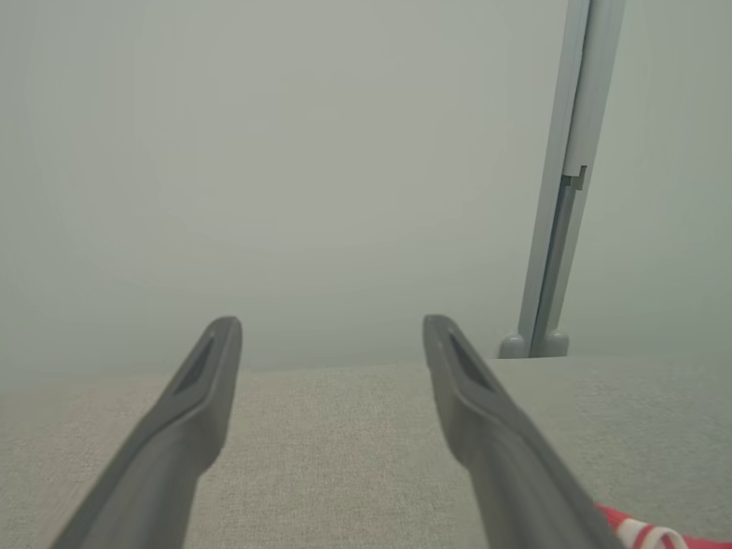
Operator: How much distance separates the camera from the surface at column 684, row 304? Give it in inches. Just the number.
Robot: 30.3
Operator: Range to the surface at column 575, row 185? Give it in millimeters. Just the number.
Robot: 687
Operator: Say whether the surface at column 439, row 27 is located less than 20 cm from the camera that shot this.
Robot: No.
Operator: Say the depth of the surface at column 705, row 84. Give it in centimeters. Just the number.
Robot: 65.6
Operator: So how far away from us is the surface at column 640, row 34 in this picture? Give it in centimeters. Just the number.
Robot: 62.7
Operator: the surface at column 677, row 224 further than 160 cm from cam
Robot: No.
